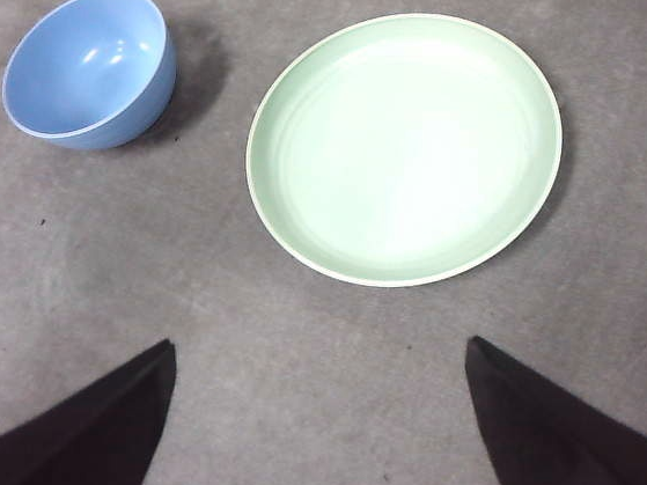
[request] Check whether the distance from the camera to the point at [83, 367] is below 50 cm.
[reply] yes
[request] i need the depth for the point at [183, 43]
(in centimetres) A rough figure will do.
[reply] 45 cm
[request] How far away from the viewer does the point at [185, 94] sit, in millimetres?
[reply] 423 mm
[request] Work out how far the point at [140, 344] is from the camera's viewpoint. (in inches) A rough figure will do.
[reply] 14 in
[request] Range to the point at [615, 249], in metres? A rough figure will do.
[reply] 0.30 m
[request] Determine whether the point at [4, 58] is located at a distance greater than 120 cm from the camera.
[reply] no
